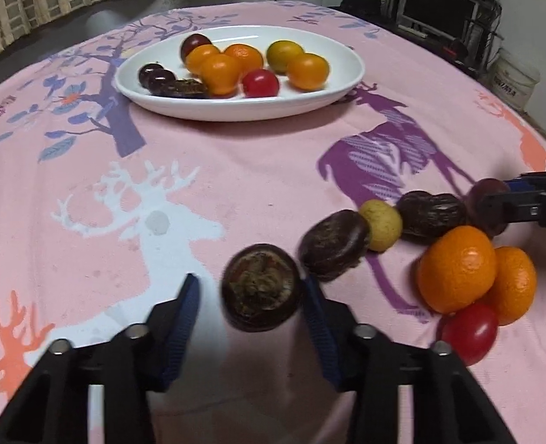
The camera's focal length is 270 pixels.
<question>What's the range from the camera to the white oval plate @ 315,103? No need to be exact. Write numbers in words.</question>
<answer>seven inches</answer>
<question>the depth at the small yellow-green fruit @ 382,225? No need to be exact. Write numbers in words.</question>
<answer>five inches</answer>
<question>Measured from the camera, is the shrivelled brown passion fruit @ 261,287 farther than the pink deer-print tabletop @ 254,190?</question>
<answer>no</answer>
